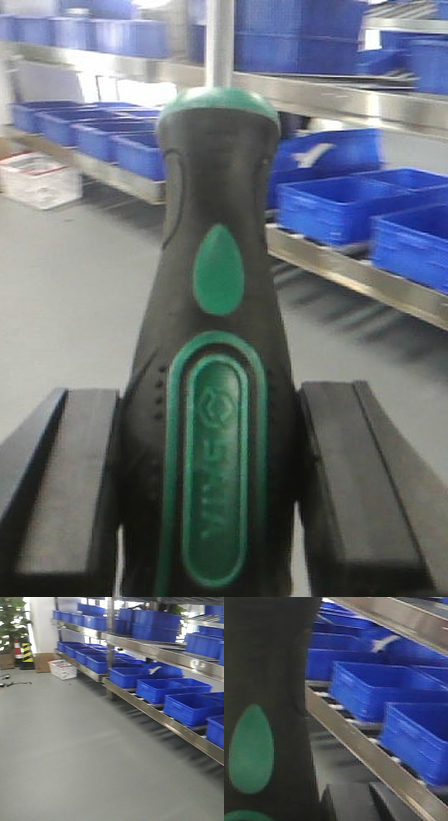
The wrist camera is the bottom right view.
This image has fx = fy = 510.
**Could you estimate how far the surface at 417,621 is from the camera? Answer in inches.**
Close to 62.5 inches.

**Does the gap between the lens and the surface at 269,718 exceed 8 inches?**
No.

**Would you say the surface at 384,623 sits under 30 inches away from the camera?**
No.

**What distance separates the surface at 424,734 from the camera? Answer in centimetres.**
About 175.7 centimetres.

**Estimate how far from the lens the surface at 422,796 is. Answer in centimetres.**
Looks like 170.9 centimetres.

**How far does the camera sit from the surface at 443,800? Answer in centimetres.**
Somewhere near 165.3 centimetres.

